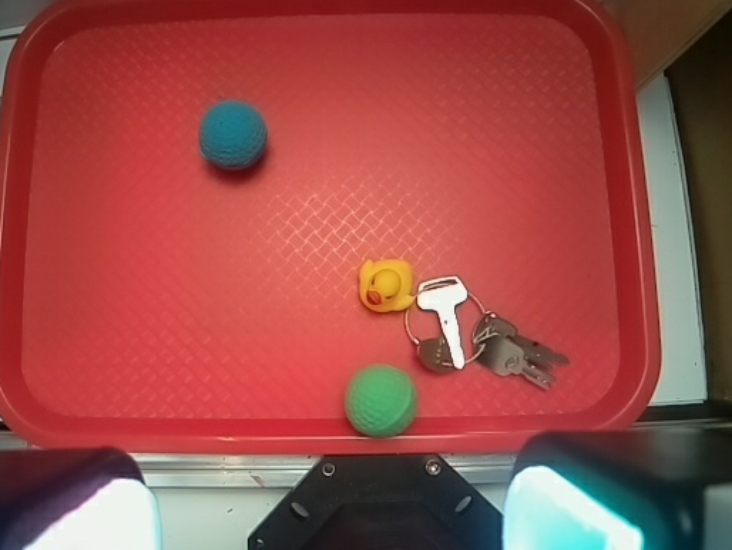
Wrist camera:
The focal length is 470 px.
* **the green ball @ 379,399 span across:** 4.0 cm.
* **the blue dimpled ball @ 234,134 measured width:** 4.0 cm.
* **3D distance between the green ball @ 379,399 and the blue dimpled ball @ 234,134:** 17.4 cm.
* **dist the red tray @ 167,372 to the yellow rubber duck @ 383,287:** 14.4 cm.
